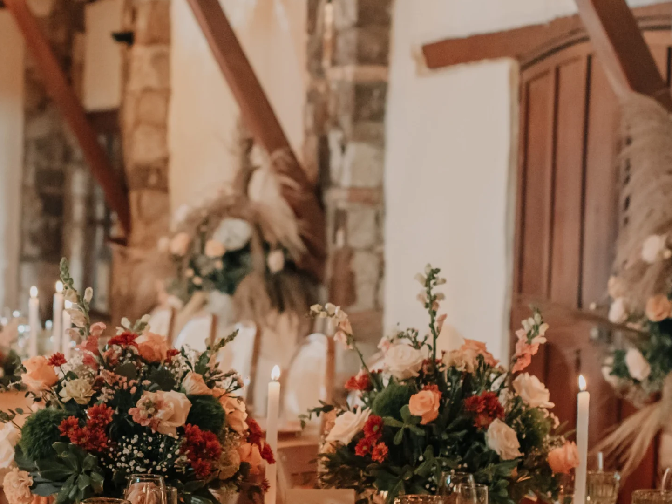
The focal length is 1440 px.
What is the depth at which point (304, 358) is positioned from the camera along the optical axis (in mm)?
5365

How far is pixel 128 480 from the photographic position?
2.40 metres

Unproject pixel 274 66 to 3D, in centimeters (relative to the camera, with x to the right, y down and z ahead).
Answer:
(-34, -101, 786)

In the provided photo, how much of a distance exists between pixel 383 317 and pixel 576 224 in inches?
62.0

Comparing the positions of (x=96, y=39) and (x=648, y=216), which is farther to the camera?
(x=96, y=39)

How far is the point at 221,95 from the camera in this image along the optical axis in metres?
8.74

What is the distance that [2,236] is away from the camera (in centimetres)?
1141

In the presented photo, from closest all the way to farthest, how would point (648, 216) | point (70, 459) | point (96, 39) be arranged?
1. point (70, 459)
2. point (648, 216)
3. point (96, 39)

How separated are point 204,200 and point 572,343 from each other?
218 cm

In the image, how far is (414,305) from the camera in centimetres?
672

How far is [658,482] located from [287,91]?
354 centimetres

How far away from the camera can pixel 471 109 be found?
6402mm

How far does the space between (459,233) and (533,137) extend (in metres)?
0.67

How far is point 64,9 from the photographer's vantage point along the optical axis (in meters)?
11.3

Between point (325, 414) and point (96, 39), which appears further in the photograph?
point (96, 39)

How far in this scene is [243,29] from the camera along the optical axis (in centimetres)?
828

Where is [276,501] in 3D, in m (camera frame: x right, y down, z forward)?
(-0.13, 0.54, 3.07)

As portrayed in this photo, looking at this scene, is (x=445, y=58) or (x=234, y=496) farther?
(x=445, y=58)

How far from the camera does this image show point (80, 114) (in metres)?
9.88

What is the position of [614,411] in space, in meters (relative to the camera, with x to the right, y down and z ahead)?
(1.01, 0.58, 5.22)

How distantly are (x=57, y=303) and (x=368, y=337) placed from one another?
3859 mm

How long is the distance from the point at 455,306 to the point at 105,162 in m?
4.09

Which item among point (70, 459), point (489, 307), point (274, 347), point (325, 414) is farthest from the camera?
point (274, 347)
